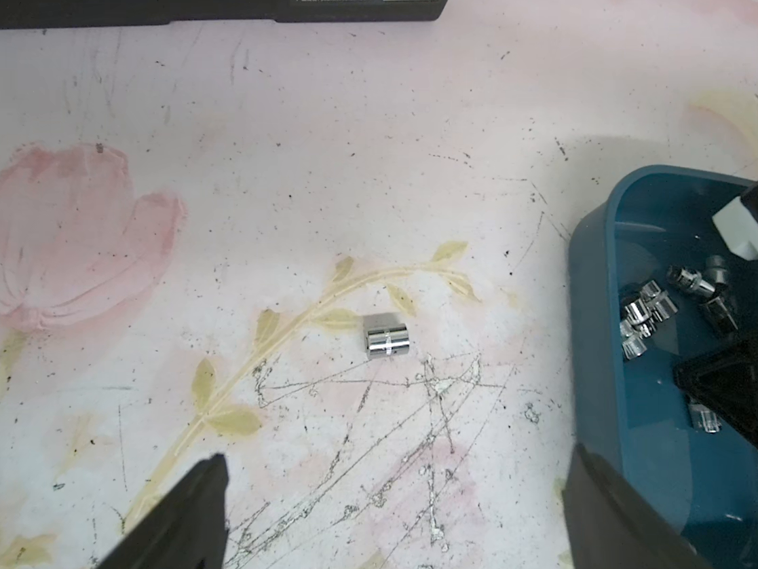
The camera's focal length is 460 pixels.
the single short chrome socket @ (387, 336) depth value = 0.278 m.
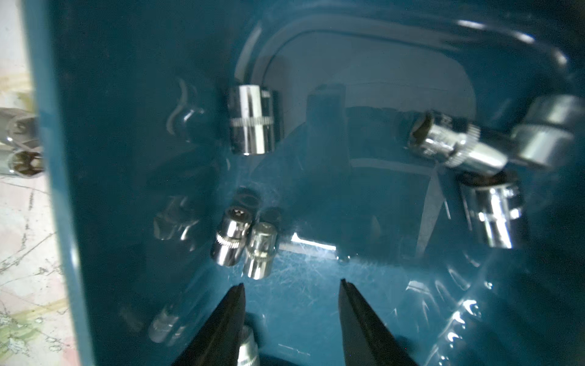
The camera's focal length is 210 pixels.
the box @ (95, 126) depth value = 0.047 m.
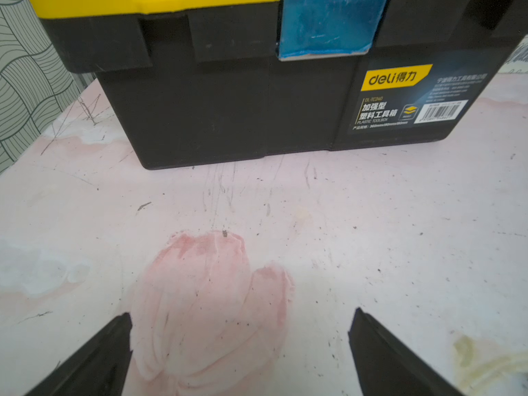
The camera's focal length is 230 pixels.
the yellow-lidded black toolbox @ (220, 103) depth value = 0.192 m.
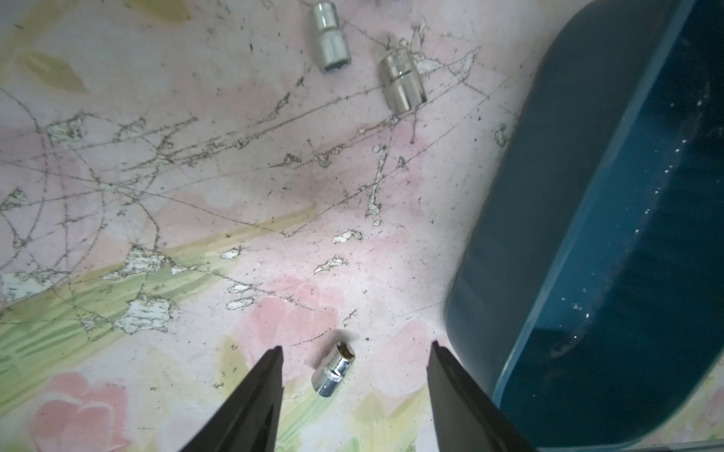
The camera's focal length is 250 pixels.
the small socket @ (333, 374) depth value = 0.163 m.
